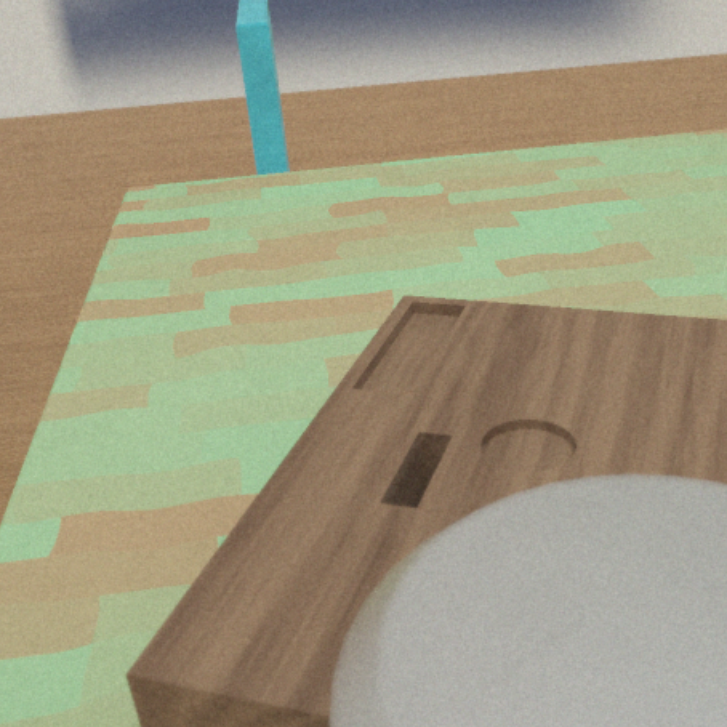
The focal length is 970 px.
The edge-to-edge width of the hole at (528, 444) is 2.8 cm.
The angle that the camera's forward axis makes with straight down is 62 degrees.
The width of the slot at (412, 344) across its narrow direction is 2.1 cm.
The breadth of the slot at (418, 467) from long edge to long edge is 1.1 cm.
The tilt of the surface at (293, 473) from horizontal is 0 degrees.
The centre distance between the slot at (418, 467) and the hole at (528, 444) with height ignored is 3.3 cm.
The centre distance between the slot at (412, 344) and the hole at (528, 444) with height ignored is 7.5 cm.
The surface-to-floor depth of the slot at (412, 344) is 0.5 cm.
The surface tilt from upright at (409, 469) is 1 degree.
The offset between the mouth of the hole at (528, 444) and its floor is 0.3 cm.
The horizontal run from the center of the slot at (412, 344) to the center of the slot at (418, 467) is 7.6 cm.
